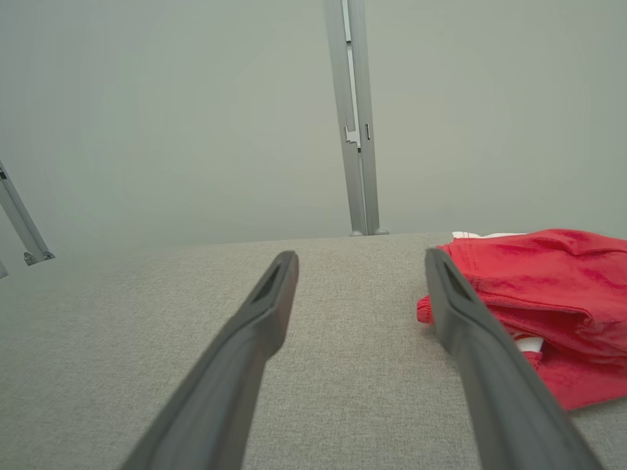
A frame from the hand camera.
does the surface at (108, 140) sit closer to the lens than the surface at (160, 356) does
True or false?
False

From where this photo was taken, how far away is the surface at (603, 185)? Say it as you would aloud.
Sixty-six centimetres

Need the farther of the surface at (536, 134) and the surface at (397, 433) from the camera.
The surface at (536, 134)

